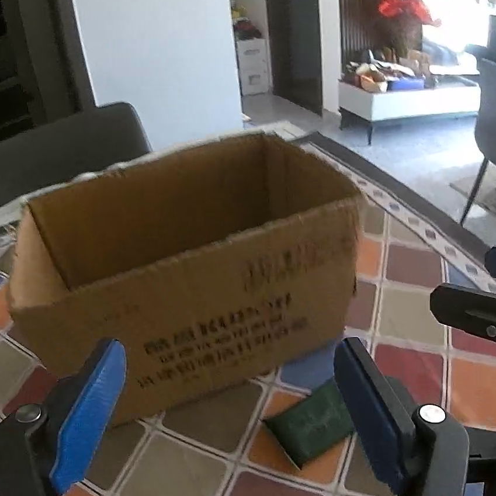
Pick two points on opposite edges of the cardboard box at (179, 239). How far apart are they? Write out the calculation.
Actual span ~ 20.3 cm
Edges: (151, 155), (230, 386)
Apparent span = sqrt((230 - 151)**2 + (386 - 155)**2) = 244 px
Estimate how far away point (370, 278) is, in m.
0.362
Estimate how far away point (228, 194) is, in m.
0.341
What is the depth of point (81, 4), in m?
0.987
